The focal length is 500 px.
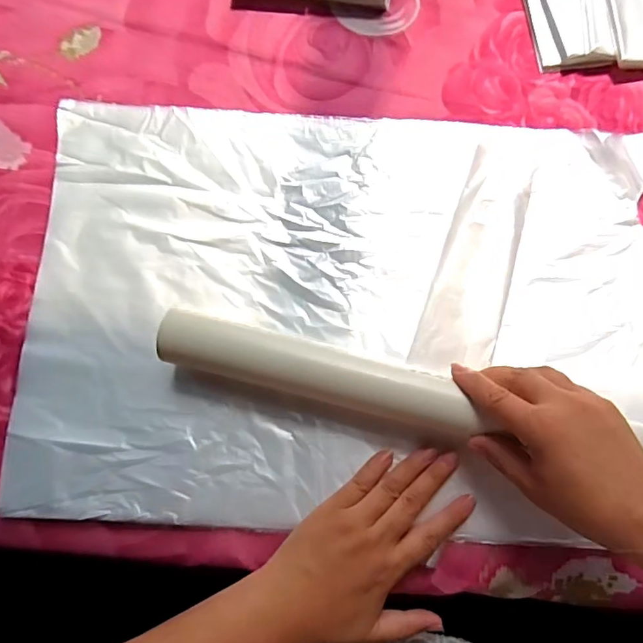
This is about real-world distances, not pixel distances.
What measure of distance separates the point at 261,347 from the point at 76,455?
15.3cm

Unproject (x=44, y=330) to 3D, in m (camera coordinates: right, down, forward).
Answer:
(-0.196, 0.008, 0.398)

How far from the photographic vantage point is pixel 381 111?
0.40m

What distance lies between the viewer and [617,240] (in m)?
0.35

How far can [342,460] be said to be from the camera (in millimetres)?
353

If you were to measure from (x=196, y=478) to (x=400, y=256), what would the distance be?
0.701 ft

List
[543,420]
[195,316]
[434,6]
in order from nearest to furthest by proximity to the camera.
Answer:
[543,420]
[195,316]
[434,6]

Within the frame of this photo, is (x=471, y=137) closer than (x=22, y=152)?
Yes

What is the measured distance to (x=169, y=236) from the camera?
1.324 feet

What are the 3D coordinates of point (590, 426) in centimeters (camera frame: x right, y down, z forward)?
(15.1, 5.9, 26.1)

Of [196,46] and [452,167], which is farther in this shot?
[196,46]

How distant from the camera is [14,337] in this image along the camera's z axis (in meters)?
0.41

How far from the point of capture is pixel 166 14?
43.9cm

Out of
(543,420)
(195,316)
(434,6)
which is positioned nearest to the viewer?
(543,420)

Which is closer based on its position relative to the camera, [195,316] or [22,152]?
[195,316]

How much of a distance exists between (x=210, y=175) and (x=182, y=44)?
0.12 meters

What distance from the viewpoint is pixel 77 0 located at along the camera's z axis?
1.472 feet

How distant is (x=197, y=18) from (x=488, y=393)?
1.237 ft

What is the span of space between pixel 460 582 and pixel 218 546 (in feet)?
0.56

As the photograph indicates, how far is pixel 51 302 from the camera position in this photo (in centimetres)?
40.1

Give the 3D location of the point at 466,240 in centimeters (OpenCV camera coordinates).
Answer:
(10.7, -5.8, 35.6)

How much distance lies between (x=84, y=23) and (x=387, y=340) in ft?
1.16

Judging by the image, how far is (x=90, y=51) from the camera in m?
0.44
